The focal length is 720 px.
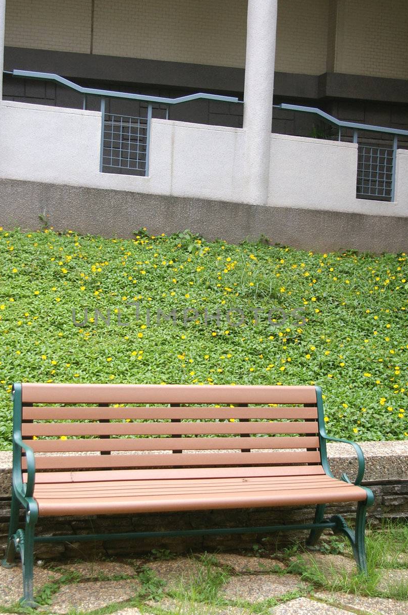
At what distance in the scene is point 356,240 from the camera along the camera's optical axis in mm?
9787

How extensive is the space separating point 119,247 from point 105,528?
5.12 metres

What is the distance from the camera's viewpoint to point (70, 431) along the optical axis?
332 cm

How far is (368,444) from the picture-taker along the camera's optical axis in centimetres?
406

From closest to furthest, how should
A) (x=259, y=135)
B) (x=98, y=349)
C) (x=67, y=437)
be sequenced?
(x=67, y=437) < (x=98, y=349) < (x=259, y=135)

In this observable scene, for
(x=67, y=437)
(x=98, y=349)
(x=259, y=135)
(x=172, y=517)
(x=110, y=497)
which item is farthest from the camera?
(x=259, y=135)

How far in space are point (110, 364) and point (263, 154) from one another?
5.02 meters

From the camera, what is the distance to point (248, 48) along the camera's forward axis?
31.7ft

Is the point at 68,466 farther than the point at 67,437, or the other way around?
the point at 67,437

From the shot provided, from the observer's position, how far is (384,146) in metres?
10.4

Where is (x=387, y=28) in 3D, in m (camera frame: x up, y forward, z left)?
(5.54, 14.40, -3.64)

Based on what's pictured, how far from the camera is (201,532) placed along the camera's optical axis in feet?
10.9

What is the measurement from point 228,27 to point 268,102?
5.11 meters

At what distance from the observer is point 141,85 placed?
13.6 m

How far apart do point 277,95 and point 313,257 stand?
609 cm

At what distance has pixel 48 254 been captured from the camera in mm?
7555

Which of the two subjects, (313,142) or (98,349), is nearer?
(98,349)

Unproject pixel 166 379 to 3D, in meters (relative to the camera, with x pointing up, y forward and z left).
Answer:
(-0.51, 5.08, 0.27)

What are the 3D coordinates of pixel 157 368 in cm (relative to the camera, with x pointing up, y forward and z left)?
(-45, 528, 34)

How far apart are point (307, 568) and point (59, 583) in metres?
1.16

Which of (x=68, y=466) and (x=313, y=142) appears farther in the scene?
(x=313, y=142)

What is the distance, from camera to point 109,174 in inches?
355

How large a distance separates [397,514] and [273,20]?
7510 mm
